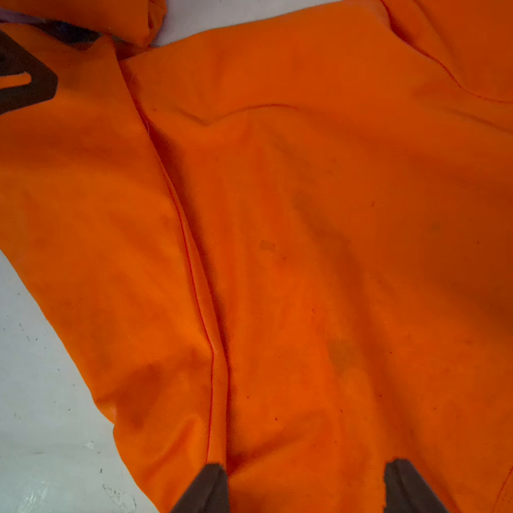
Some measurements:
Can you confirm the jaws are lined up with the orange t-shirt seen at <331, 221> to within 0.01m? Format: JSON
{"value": false}
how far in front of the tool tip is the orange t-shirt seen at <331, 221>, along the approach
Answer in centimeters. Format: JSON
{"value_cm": 15.9}
